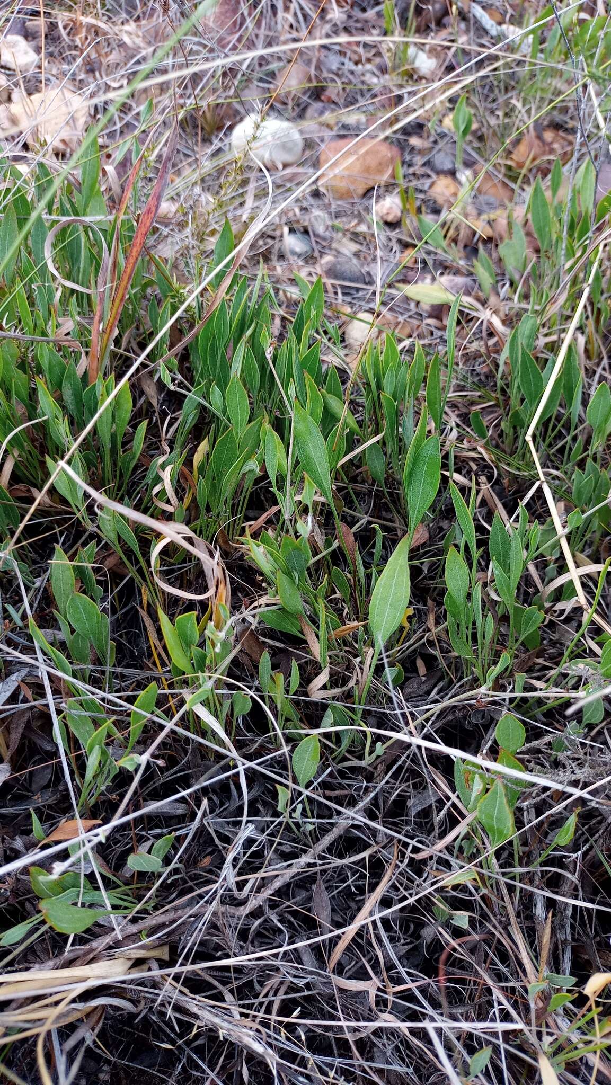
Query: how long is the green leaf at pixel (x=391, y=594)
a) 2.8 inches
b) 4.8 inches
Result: a
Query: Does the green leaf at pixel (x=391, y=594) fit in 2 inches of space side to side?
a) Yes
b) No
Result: a
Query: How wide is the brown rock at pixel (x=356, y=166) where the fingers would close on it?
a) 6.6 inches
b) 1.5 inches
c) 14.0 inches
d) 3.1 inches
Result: d
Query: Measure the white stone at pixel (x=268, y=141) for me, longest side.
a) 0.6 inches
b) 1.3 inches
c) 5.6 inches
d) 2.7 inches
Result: d
